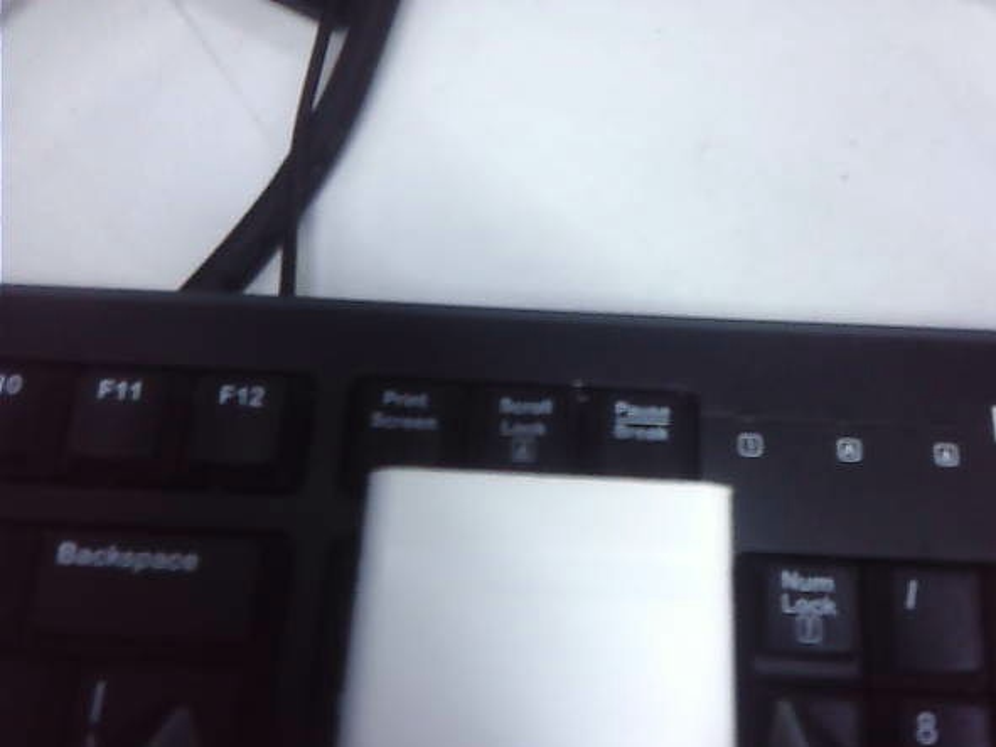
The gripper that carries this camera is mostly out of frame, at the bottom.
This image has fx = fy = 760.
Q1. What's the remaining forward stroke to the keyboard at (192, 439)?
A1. 1.3 inches

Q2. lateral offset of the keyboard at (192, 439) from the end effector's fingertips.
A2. 1.8 inches to the left

